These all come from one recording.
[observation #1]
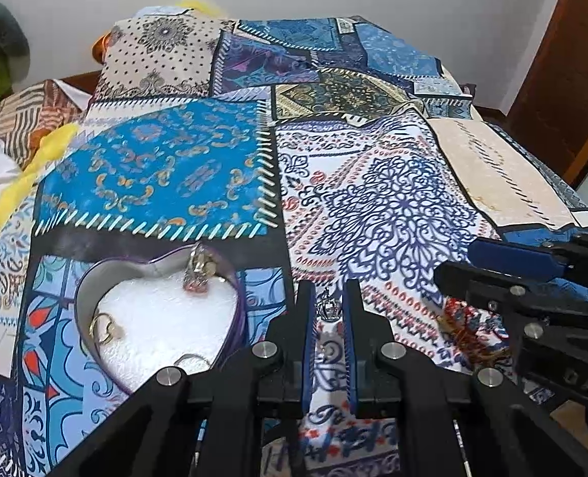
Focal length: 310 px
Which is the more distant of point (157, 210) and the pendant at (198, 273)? point (157, 210)
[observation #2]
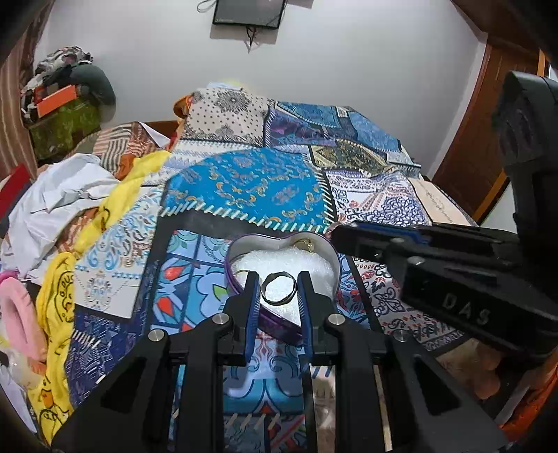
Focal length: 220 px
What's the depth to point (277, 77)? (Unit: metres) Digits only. 1.19
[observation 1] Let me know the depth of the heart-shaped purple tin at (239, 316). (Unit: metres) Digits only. 0.16
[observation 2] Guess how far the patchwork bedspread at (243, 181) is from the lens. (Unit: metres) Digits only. 0.29
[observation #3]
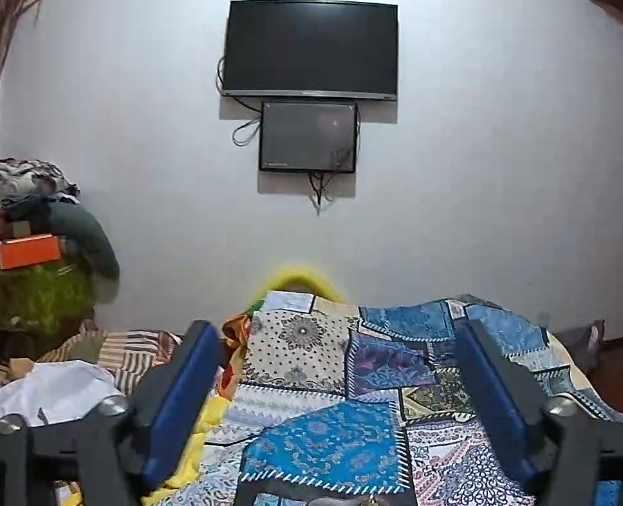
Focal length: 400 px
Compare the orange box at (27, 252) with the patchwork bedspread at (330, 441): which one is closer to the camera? patchwork bedspread
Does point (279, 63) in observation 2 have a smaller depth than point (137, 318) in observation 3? Yes
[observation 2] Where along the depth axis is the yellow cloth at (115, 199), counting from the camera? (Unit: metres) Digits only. 0.29
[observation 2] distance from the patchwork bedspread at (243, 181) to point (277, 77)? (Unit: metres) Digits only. 1.28
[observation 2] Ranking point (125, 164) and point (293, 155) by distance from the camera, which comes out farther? point (125, 164)
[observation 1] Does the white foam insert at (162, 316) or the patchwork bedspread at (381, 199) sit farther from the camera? patchwork bedspread
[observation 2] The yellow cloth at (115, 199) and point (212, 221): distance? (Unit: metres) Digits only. 0.23
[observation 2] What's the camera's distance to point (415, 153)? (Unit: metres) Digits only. 1.76
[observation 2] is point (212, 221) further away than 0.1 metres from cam Yes
